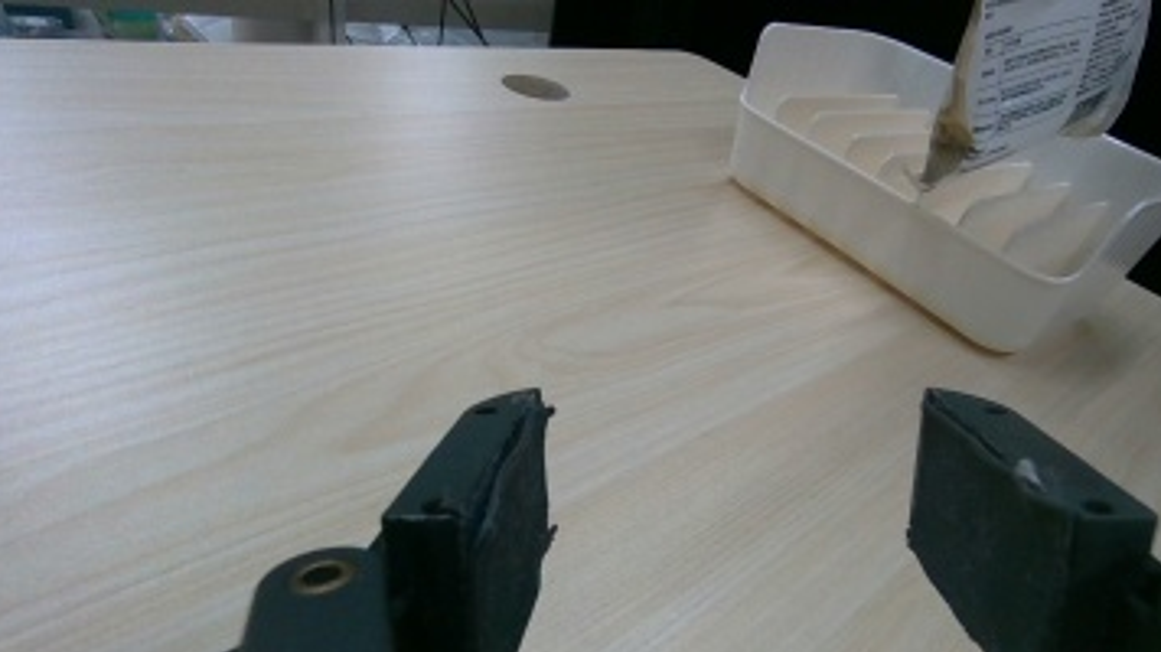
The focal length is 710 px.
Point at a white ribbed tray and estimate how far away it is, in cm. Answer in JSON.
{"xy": [1009, 249], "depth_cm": 34.4}
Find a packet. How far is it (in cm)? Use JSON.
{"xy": [1048, 57], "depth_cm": 30.8}
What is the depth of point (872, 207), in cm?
37.7
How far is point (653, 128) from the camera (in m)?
0.512
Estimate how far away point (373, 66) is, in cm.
47.1
